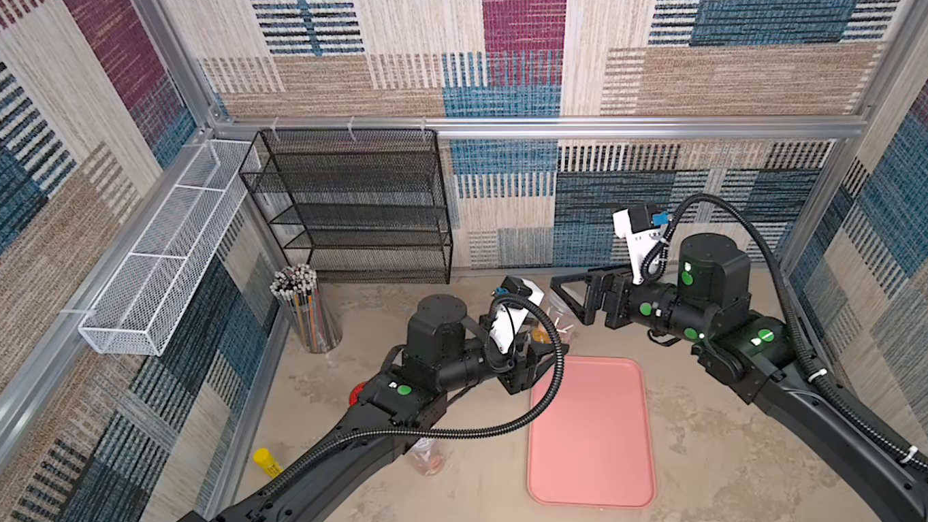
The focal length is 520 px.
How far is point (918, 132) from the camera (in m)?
0.848
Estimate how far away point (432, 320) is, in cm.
57.4
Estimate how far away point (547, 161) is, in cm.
105.6
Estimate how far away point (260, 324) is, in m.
1.144
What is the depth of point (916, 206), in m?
0.854
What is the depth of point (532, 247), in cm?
122.5
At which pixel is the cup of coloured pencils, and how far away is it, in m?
(321, 330), 1.047 m
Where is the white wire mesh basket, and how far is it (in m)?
(139, 310), 0.716 m
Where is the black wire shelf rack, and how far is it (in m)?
(344, 205), 1.118 m
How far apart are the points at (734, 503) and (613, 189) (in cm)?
66.2
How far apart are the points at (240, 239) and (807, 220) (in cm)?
122.2
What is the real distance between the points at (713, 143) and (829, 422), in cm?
72.1
